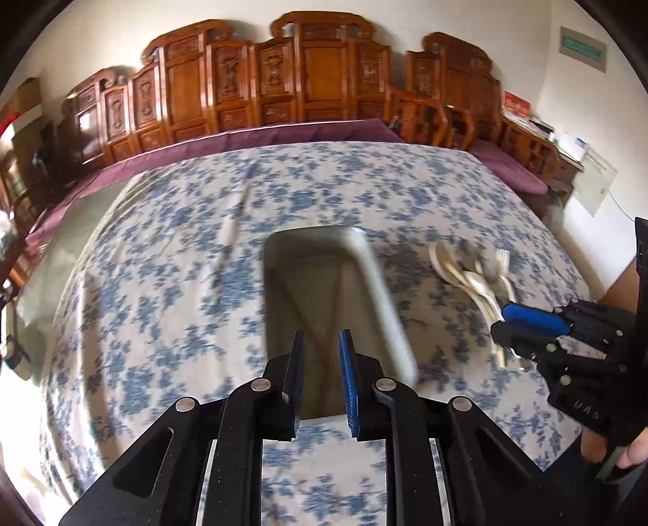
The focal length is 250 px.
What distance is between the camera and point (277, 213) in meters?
0.398

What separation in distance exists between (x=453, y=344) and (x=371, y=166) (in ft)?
1.393

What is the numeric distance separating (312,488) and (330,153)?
62.8 cm

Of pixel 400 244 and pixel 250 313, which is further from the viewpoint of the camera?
pixel 400 244

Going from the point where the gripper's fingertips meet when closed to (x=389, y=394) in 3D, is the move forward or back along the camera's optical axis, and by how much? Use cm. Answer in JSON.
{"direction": "back", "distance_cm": 5.6}

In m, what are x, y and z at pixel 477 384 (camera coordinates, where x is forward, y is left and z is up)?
(0.223, -0.174, -0.124)

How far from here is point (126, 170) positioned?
0.843 m

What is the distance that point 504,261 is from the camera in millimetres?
331

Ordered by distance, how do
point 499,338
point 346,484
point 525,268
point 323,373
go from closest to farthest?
point 499,338
point 346,484
point 323,373
point 525,268

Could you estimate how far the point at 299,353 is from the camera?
0.335ft

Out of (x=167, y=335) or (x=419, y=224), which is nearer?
(x=167, y=335)

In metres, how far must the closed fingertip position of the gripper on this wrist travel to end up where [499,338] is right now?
0.124

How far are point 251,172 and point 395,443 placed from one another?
54.2 cm

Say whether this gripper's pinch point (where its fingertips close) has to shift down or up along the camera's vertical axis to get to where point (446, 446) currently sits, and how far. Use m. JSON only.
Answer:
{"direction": "down", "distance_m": 0.018}

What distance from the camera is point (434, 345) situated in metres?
0.258

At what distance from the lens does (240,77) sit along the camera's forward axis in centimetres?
87.6

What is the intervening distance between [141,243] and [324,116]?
1.087m

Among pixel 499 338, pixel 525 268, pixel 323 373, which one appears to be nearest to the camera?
pixel 499 338

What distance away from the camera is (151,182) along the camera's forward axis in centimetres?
49.0

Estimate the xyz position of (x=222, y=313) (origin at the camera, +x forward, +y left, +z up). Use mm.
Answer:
(278, 120, -46)

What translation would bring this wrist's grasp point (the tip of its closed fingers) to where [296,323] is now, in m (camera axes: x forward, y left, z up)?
(0.142, 0.030, -0.019)

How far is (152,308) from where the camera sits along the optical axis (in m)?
0.275

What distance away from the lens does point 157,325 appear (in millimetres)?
260

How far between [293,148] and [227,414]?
0.631m

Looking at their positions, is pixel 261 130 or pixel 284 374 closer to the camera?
pixel 284 374

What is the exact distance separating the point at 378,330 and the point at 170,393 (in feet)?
0.803

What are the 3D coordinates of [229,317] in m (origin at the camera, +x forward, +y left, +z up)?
(0.275, 0.111, -0.049)
